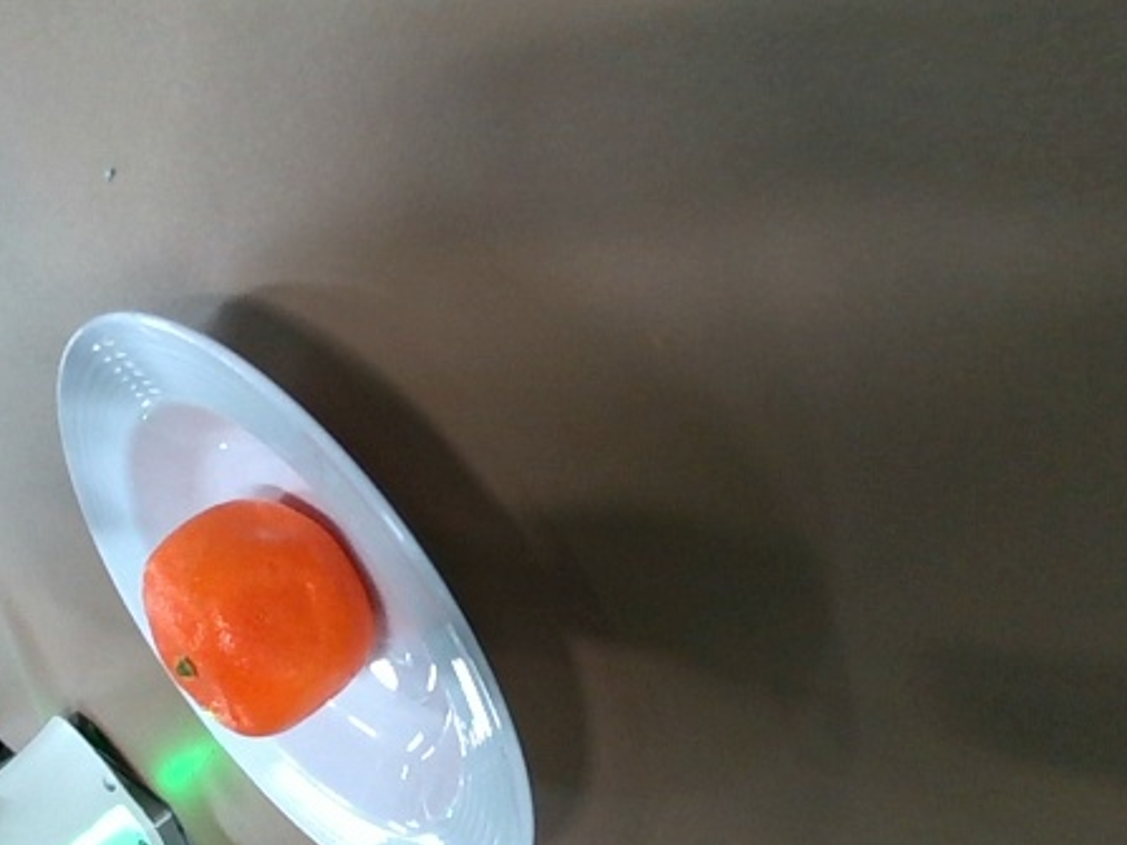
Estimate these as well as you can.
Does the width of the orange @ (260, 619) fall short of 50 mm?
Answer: nope
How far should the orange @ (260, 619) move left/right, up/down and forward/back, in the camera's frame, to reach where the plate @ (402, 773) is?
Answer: right 39 mm, down 55 mm, forward 49 mm
